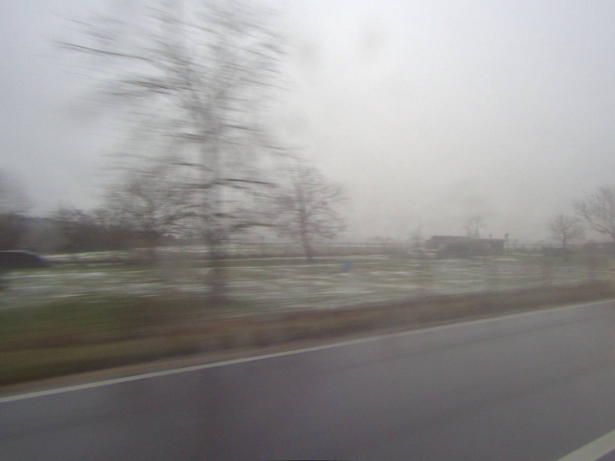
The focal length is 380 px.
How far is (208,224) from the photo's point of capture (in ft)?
47.1

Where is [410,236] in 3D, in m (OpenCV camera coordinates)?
(14.59, 0.82, 53.63)

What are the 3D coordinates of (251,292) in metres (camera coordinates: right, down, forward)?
(-2.41, 2.61, 16.39)

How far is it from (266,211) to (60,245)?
2581 inches

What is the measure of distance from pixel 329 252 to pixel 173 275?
4685cm

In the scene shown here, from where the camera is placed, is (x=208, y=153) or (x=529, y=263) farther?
(x=529, y=263)

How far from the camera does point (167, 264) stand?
26.6 feet

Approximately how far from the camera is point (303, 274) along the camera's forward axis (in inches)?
971

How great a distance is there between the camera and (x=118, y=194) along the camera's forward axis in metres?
14.3

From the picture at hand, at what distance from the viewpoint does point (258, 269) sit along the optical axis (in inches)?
1126

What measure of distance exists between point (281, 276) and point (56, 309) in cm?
1278

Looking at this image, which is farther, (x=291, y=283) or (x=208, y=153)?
(x=291, y=283)

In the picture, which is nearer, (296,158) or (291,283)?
(296,158)

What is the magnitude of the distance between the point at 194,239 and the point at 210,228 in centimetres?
217

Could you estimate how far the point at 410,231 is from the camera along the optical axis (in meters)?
53.5

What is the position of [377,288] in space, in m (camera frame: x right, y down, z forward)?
(3.24, 2.57, 17.41)

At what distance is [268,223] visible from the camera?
1343 cm

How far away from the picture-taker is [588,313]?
777cm

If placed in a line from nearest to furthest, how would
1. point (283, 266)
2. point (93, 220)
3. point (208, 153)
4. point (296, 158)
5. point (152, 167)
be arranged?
point (93, 220)
point (152, 167)
point (208, 153)
point (296, 158)
point (283, 266)

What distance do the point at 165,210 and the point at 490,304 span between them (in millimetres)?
11765

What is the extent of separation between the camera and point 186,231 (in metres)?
12.5

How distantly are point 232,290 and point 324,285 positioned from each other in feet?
14.7

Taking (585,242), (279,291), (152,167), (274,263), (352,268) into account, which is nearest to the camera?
(152,167)
